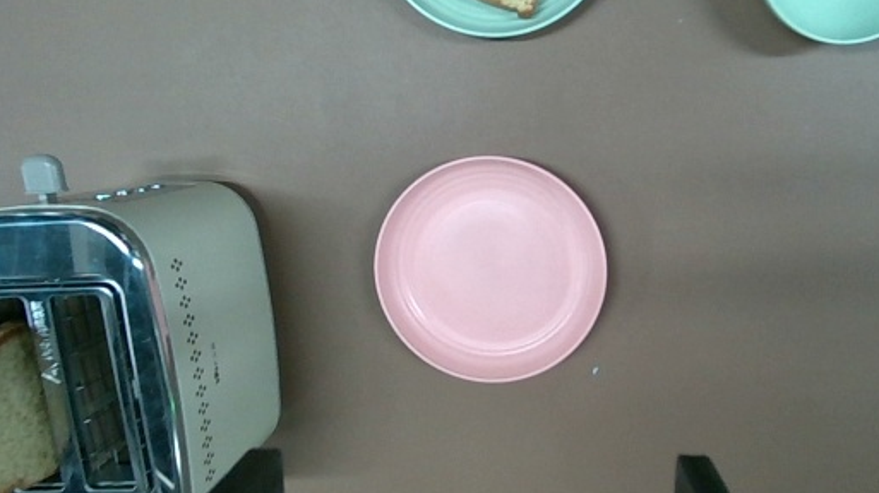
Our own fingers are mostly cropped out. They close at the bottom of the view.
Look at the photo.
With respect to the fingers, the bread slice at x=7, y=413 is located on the left.
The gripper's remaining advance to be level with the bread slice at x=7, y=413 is 259 millimeters.
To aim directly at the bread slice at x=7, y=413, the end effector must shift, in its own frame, down.
